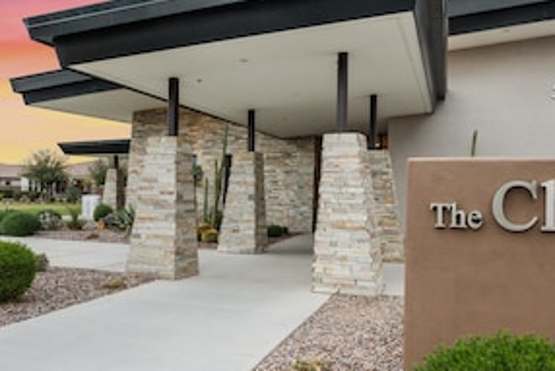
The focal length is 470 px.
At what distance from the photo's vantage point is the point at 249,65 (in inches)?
343

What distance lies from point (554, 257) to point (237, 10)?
18.6 ft

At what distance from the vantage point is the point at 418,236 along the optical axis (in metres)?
3.81

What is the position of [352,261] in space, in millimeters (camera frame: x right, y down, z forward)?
(1391, 1333, 8172)

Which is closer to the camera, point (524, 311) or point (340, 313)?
point (524, 311)

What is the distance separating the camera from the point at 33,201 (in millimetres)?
47509

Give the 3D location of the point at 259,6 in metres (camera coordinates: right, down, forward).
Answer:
(-0.20, -2.63, 7.03)

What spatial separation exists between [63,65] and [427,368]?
8615mm

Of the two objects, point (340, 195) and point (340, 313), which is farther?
point (340, 195)

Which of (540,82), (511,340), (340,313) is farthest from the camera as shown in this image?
(540,82)

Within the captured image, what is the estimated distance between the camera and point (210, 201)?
1837cm

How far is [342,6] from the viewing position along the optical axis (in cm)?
642

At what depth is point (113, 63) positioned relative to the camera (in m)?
8.91

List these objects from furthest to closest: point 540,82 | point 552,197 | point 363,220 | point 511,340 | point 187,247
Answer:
point 540,82 → point 187,247 → point 363,220 → point 552,197 → point 511,340

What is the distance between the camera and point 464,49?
499 inches

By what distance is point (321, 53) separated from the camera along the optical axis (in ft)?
26.0

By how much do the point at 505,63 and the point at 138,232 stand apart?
10223mm

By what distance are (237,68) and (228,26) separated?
1688 millimetres

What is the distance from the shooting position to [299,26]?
6711 millimetres

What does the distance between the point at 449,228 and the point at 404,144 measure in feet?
33.8

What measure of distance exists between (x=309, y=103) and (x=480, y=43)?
5.06 metres

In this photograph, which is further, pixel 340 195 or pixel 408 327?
pixel 340 195

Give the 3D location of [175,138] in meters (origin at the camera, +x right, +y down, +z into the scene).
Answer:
(-1.96, -0.96, 9.94)
